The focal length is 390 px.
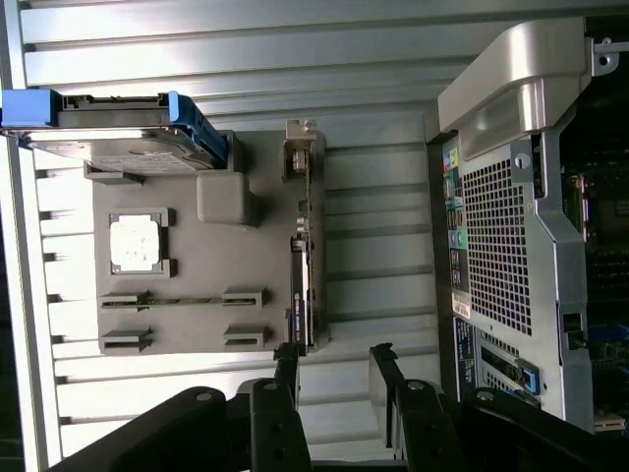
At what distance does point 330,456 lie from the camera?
1.232 feet

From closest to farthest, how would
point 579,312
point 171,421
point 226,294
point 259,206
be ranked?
point 171,421
point 579,312
point 226,294
point 259,206

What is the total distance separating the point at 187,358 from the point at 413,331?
0.724ft

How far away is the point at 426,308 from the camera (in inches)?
14.72

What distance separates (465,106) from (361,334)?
221 millimetres

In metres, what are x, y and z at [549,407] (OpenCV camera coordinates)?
(0.136, 0.096, 0.220)

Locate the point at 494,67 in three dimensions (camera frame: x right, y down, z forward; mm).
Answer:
(106, -101, 224)

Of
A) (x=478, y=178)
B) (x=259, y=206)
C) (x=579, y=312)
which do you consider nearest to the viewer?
(x=579, y=312)

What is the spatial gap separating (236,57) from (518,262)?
305 mm

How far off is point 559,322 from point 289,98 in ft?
0.95

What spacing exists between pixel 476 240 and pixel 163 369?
31.0 centimetres

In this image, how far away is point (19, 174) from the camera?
1.207 feet

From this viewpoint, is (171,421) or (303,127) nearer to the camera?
(171,421)

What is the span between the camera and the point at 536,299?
0.23 m

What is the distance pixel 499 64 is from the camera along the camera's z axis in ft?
0.72

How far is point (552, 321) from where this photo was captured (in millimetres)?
211

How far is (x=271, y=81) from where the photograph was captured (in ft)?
1.21

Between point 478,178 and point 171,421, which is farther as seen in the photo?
point 478,178

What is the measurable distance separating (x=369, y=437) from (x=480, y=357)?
0.13 meters

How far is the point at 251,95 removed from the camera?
0.37 metres

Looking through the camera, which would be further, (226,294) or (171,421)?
(226,294)

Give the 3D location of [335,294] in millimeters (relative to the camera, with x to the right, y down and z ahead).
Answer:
(21, 52, 374)

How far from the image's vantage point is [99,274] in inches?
14.24
